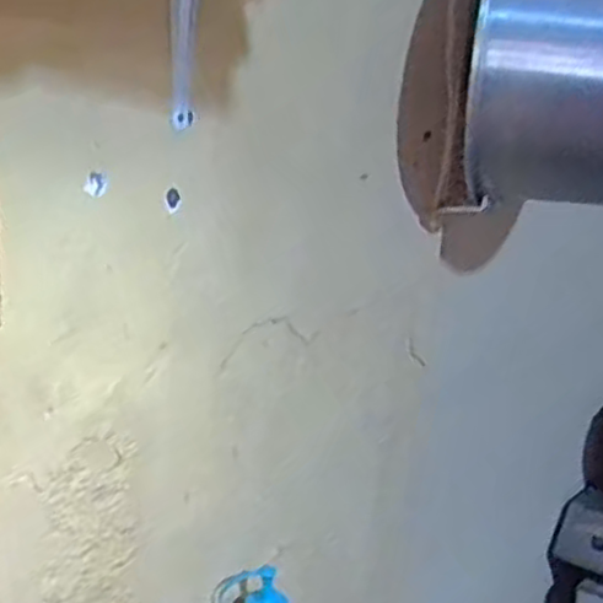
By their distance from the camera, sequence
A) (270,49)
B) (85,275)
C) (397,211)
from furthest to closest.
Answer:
(397,211) → (270,49) → (85,275)

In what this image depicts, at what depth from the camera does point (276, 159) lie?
84.2 cm

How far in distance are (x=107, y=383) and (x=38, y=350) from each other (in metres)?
0.07

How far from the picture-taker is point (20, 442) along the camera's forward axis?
656 mm

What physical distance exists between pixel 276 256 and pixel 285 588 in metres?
0.39

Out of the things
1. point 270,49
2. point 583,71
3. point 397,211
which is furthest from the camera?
point 397,211

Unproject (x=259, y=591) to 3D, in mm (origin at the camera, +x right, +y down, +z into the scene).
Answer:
(-42, 291, 887)

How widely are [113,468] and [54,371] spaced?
0.11m

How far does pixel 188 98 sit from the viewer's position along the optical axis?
0.71m

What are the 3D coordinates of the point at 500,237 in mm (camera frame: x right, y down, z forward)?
(286, -92, 1262)

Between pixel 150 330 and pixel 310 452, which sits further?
pixel 310 452

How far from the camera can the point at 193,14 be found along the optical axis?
2.219 feet

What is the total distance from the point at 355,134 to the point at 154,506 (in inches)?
16.49

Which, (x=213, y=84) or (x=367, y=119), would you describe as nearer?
(x=213, y=84)

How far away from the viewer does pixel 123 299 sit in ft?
2.28

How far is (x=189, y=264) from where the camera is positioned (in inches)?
29.05

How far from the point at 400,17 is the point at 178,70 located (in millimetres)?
321

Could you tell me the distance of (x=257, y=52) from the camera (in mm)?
769

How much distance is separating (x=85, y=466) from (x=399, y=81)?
0.50 metres

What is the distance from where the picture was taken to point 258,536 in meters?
0.92

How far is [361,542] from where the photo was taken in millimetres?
1044

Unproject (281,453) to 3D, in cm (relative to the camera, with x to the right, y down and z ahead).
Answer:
(-2.0, 15.9, 92.2)

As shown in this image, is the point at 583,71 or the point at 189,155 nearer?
the point at 189,155
